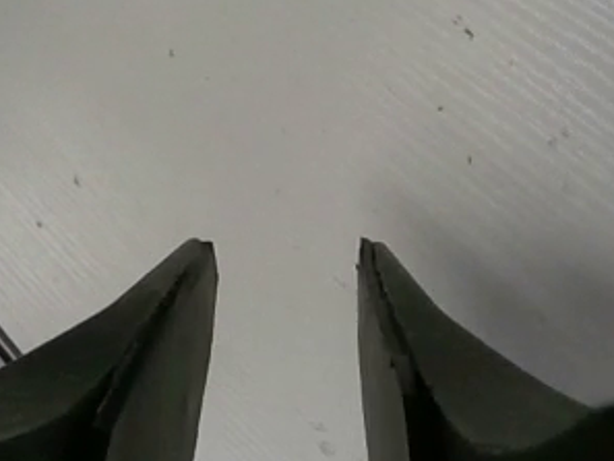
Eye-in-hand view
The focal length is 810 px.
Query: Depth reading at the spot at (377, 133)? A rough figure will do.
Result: 243 millimeters
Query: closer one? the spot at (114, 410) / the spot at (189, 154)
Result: the spot at (114, 410)
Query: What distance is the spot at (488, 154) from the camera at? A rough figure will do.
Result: 225 millimeters
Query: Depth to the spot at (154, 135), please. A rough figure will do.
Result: 296 millimeters
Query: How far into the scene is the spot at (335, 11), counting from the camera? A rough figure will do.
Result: 239 millimeters
